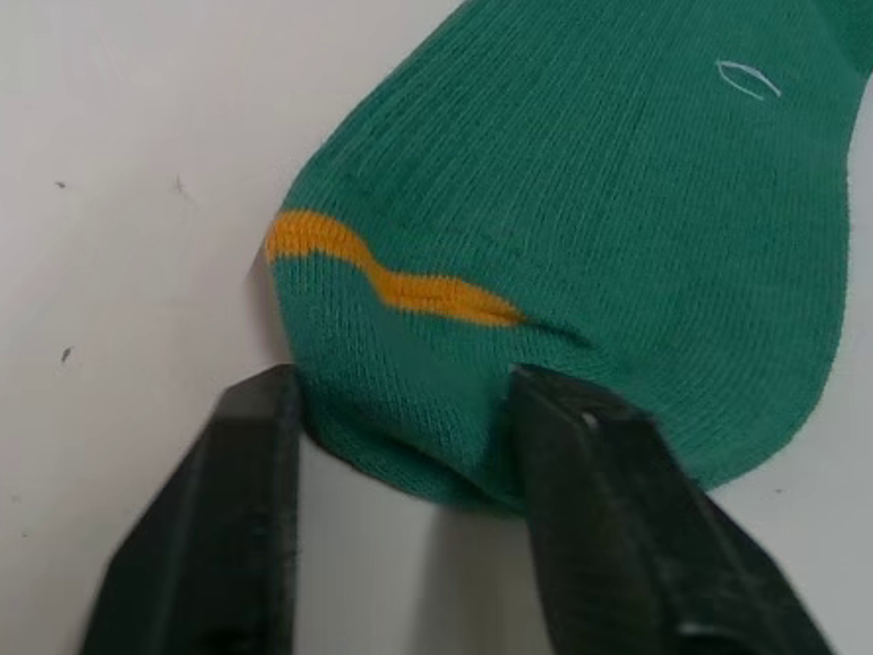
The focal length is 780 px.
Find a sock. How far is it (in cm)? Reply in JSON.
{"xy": [592, 187], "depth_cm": 12.3}
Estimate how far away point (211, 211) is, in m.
0.12
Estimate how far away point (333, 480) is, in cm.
9.5
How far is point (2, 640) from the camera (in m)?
0.08
